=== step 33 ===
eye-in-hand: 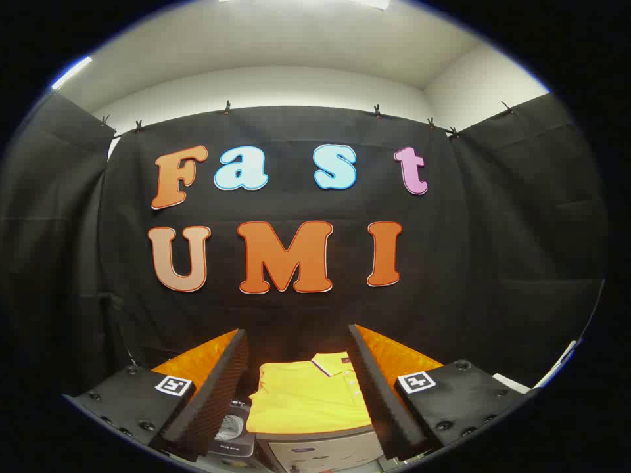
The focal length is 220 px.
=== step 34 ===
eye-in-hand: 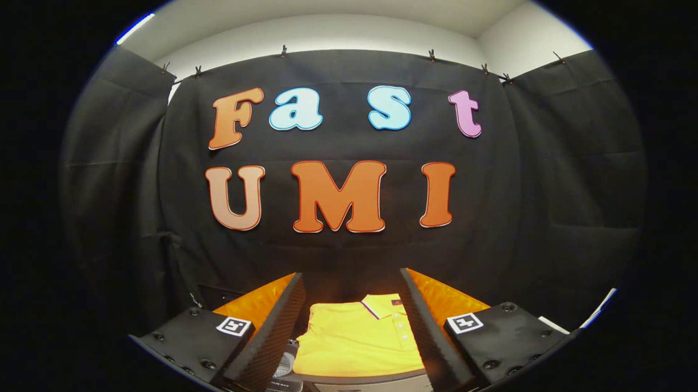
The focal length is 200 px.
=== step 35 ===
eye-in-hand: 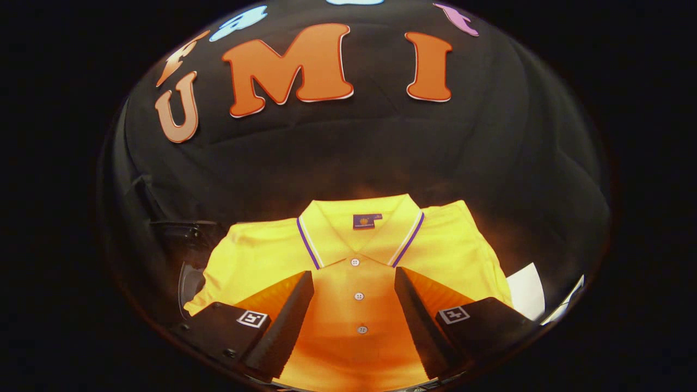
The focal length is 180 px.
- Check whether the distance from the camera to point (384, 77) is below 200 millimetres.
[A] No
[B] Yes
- [A] No
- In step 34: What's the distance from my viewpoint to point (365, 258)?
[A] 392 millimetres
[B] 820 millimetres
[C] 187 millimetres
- [B] 820 millimetres
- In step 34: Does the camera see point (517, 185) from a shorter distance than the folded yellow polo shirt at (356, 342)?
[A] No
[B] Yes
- [A] No
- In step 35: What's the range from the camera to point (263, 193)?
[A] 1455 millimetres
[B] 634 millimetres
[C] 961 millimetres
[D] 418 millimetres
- [B] 634 millimetres
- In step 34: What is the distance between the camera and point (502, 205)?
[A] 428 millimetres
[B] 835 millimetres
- [B] 835 millimetres
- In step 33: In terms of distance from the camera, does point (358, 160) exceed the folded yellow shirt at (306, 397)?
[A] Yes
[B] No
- [A] Yes
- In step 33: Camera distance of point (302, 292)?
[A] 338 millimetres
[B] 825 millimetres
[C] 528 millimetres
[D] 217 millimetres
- [B] 825 millimetres
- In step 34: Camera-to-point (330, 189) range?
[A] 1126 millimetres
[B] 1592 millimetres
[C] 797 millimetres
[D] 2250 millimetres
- [C] 797 millimetres
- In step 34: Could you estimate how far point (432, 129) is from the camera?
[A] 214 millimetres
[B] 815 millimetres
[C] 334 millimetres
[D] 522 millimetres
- [B] 815 millimetres
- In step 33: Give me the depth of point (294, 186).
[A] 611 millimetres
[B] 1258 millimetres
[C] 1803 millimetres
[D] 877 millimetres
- [D] 877 millimetres
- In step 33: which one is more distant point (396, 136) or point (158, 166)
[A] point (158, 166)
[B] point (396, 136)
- [B] point (396, 136)
